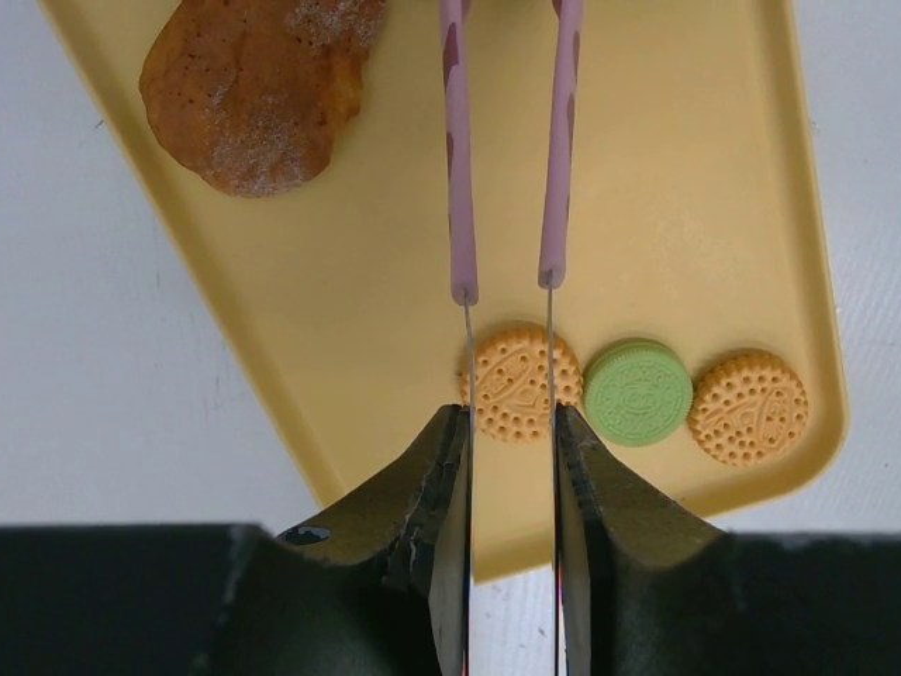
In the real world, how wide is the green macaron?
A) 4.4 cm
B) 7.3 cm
A
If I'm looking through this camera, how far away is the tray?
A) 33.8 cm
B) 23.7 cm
B
